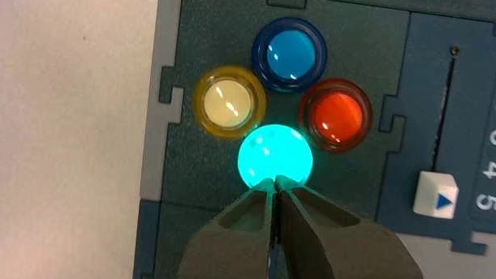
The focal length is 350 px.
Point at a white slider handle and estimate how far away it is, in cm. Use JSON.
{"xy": [435, 194], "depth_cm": 14.4}
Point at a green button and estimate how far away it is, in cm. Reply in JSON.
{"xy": [275, 156], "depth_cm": 14.8}
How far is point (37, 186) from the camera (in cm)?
25.2
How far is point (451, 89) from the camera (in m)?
0.152
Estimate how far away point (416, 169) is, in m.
0.156
